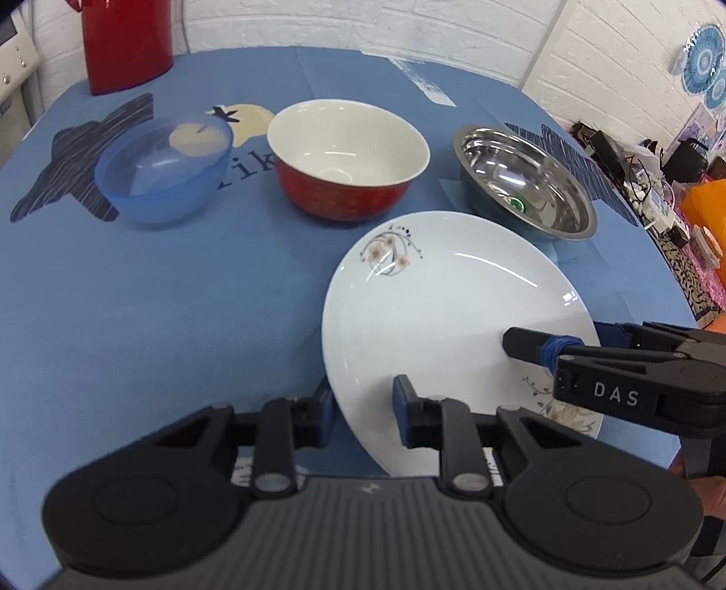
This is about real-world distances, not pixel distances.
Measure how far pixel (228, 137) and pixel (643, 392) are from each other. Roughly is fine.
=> 27 centimeters
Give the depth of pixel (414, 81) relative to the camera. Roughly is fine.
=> 43 centimeters
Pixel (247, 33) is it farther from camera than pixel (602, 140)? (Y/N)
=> N
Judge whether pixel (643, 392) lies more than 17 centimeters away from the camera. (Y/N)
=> N
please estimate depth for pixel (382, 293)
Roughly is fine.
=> 19 centimeters
